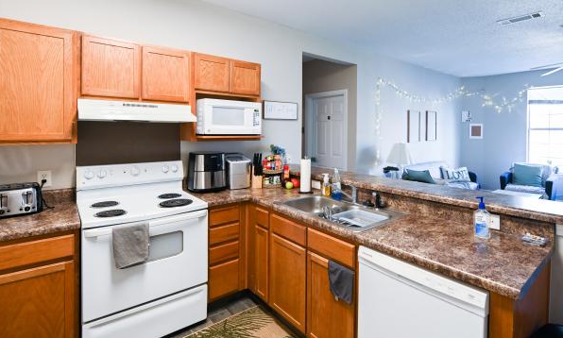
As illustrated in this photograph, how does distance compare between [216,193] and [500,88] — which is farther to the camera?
[500,88]

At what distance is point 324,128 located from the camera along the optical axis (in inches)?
203

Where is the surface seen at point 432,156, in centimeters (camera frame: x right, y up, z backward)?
(315, 27, -633)

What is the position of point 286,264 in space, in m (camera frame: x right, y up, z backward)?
(0.04, -0.67, -2.23)

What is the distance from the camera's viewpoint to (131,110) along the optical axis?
229 cm

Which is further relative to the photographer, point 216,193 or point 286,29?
point 286,29

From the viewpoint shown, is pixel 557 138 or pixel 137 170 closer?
pixel 137 170

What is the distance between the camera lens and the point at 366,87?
4.78 m

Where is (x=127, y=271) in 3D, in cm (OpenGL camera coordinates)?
(-93, -63, -204)

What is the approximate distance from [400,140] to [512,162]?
2883mm

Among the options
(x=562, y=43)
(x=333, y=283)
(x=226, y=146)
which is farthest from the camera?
(x=562, y=43)

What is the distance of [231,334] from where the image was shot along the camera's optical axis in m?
2.30

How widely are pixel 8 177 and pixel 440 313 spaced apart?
2777 millimetres

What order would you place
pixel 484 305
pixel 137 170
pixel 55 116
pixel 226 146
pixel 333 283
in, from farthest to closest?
pixel 226 146, pixel 137 170, pixel 55 116, pixel 333 283, pixel 484 305

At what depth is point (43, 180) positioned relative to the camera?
7.90 feet

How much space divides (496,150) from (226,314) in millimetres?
6704

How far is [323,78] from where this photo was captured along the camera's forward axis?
513cm

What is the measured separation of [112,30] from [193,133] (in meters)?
1.03

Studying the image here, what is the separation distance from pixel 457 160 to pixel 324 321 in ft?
21.7

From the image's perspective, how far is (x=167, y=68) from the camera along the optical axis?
8.30ft

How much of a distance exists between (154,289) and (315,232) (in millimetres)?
1126

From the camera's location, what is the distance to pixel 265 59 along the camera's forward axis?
11.6ft

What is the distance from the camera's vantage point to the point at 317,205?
8.53 feet
